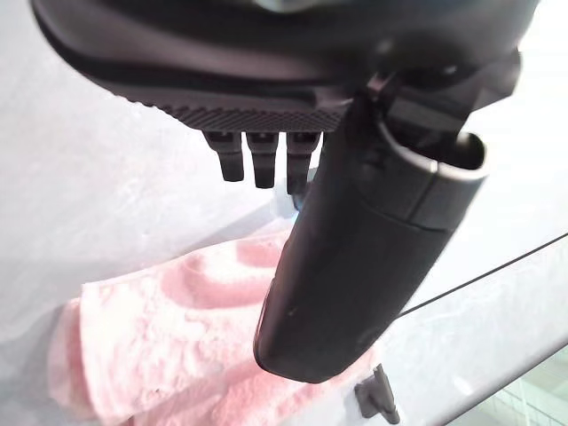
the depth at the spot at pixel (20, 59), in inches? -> 13.1 inches
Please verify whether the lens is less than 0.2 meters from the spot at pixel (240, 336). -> no
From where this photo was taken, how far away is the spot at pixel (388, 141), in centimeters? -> 4.7 centimeters
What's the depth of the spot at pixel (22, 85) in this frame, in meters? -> 0.332 meters
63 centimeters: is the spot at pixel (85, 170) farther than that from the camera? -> no
